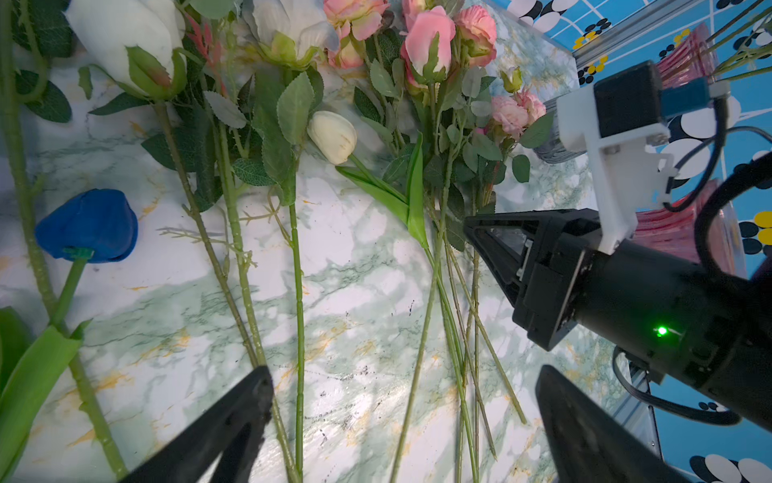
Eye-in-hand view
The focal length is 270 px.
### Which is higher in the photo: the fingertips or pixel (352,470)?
the fingertips

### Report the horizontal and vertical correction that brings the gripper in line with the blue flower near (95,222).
0.173 m to the left, then 0.021 m up

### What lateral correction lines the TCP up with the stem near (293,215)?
0.090 m to the left

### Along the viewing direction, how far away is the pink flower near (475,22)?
0.263 m

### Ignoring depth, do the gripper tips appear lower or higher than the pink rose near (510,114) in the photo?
lower

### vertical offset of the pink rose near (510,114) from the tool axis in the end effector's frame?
0.051 m up

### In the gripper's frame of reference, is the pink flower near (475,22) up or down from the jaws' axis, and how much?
0.136 m up

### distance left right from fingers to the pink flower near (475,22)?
0.075 m to the right

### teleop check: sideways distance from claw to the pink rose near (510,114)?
0.146 m to the right

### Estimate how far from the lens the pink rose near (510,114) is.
0.353 m

